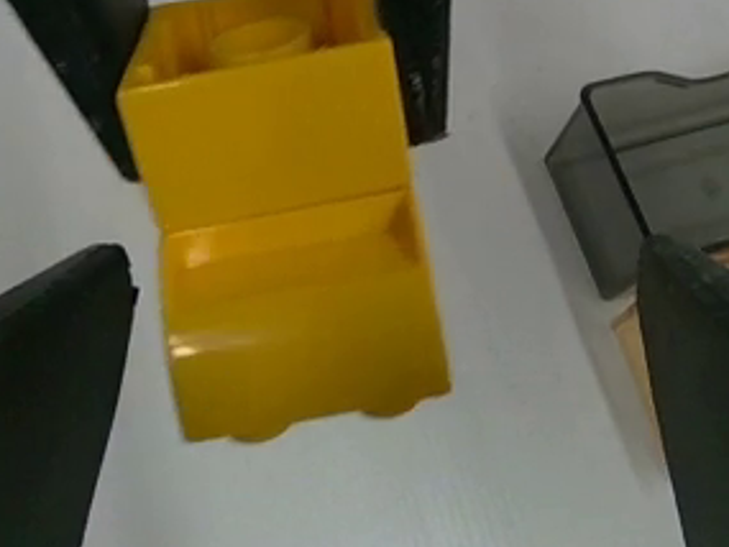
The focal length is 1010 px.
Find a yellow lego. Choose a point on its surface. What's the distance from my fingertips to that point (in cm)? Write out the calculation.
Where the fingertips would meet: pixel (383, 263), depth ≈ 14.9 cm
Yellow lego: pixel (257, 98), depth ≈ 12.0 cm
Ahead = object depth - fingertip depth = 12.0 - 14.9 = -2.9 cm
Right of the fingertips ≈ -1.4 cm
Down from the fingertips ≈ -2.3 cm
Total distance = √(ahead² + right² + down²) = √((-2.9)² + (-1.4)² + (-2.3)²) = 4.0 cm
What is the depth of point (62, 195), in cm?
40.9
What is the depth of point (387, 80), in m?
0.121
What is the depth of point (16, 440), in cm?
10.7
